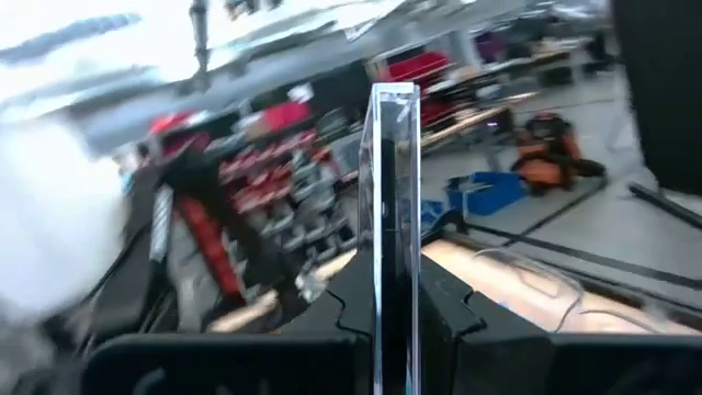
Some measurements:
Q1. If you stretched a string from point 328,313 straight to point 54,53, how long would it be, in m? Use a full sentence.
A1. The actual distance between point 328,313 and point 54,53 is close to 4.90 meters.

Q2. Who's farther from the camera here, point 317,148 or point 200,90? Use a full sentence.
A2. Of the two, point 317,148 and point 200,90, the farther is point 200,90.

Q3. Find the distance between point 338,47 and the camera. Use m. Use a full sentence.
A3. In this image, the depth of point 338,47 is roughly 4.90 meters.

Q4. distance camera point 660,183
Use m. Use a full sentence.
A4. Along the camera's viewing axis, point 660,183 is 2.33 meters out.

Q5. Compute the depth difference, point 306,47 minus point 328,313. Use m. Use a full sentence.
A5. Along the depth axis, point 306,47 lies beyond point 328,313 by 4.67 meters.

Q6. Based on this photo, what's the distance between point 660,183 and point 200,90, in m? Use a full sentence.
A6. Point 660,183 and point 200,90 sit about 4.57 meters from each other.

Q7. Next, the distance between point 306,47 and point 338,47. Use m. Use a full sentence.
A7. In the real scene, point 306,47 and point 338,47 are separated by 0.45 meters, point to point.

